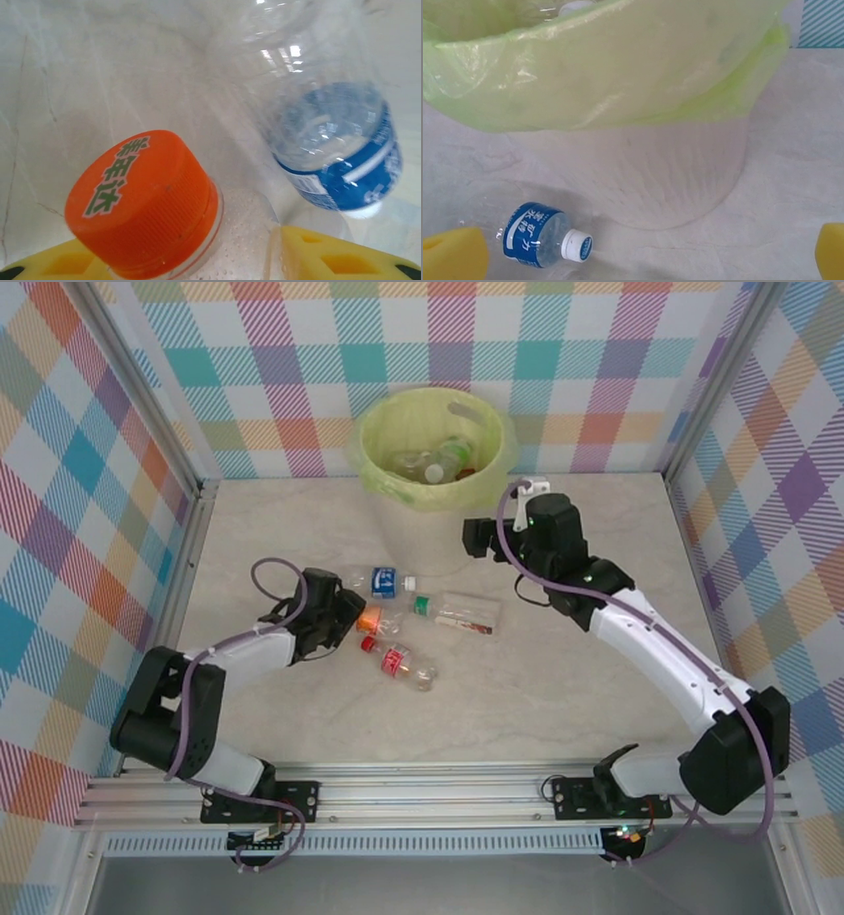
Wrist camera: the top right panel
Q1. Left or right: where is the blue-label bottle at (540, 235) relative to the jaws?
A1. left

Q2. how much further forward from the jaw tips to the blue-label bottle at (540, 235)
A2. 18.6 centimetres

